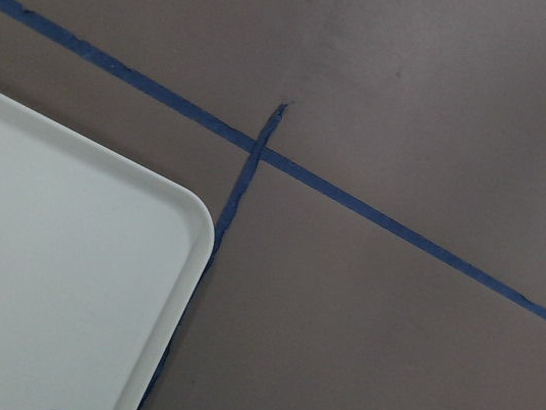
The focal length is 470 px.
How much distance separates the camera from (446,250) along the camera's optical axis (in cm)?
40.1

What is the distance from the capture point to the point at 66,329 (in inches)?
11.23

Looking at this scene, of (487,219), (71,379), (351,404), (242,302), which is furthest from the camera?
(487,219)

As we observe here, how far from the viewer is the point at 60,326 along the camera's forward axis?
284mm

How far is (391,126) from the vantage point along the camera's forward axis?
0.379 meters

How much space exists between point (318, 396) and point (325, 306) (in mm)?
68

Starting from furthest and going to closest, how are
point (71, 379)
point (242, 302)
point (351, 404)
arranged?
point (351, 404), point (242, 302), point (71, 379)

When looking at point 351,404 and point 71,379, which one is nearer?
point 71,379

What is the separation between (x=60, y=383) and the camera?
0.284 m

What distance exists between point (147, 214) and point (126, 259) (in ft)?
0.102

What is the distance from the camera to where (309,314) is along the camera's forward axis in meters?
0.352

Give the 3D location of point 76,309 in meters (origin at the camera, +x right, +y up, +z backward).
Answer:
(-0.120, -0.064, -0.287)

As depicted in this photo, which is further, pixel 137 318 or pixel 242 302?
pixel 242 302

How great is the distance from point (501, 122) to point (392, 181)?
12.8 cm

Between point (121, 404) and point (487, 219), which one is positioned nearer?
point (121, 404)

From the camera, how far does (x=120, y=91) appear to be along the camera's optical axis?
301mm

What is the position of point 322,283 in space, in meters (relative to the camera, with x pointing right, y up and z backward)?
(0.037, -0.059, -0.356)

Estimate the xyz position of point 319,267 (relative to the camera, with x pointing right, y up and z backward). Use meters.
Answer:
(0.035, -0.047, -0.355)

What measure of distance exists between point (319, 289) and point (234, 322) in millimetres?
69

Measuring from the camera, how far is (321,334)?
1.166ft

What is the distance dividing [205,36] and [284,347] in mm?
225

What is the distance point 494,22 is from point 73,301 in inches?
15.99

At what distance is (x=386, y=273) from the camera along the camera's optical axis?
0.378 m
